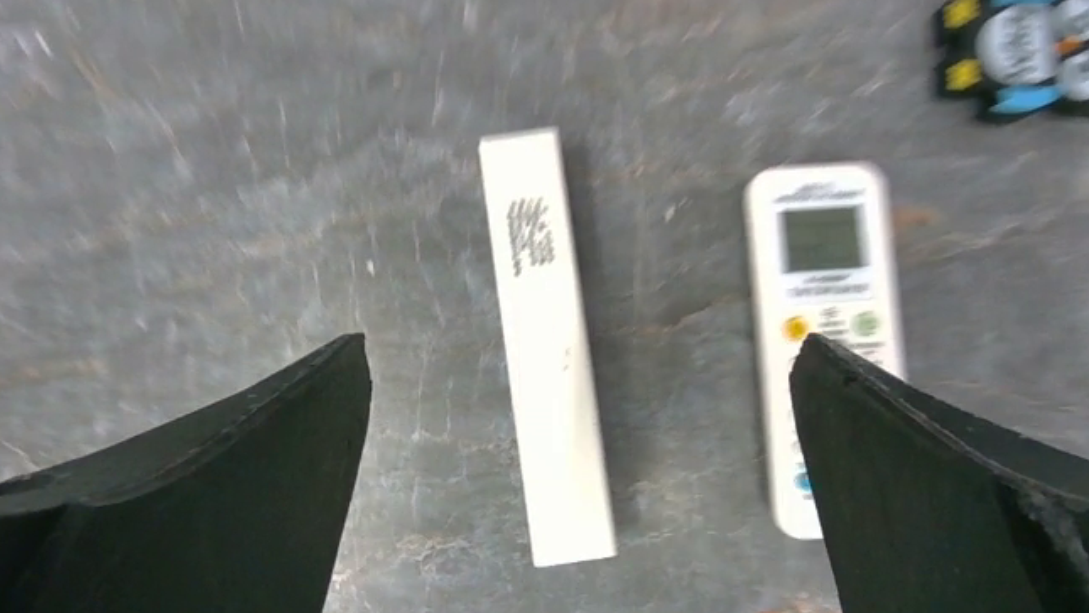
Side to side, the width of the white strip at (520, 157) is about 0.029 m.
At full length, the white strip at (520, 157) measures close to 0.151 m.
